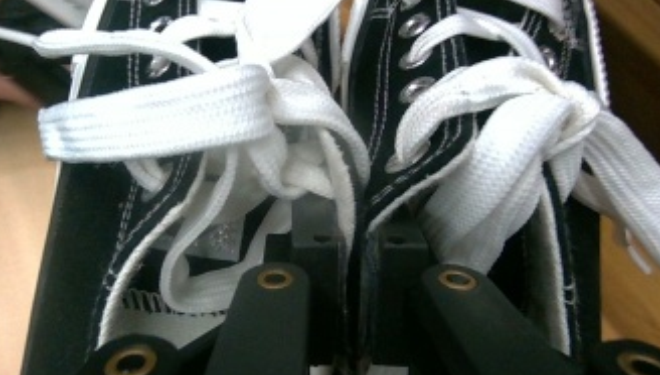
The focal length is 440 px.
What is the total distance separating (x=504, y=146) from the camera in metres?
0.09

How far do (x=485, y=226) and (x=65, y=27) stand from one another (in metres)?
0.31

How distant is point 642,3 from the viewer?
285mm

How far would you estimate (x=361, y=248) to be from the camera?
0.10 m

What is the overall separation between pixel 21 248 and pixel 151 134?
1.102ft

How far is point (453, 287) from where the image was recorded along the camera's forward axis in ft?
0.24

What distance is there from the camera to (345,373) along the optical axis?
3.55 inches

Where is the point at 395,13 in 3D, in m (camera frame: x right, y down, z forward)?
(0.021, -0.056, 0.143)

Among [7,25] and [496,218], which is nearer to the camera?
[496,218]

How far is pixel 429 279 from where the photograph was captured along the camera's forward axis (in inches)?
3.01

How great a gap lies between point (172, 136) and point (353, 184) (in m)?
0.04

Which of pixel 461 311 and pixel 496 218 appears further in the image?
pixel 496 218

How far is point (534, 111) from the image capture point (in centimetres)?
9.3

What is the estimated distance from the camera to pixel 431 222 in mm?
101

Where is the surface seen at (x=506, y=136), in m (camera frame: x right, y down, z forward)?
(0.036, -0.010, 0.092)

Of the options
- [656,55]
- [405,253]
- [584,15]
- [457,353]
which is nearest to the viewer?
[457,353]

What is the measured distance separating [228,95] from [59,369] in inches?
3.20
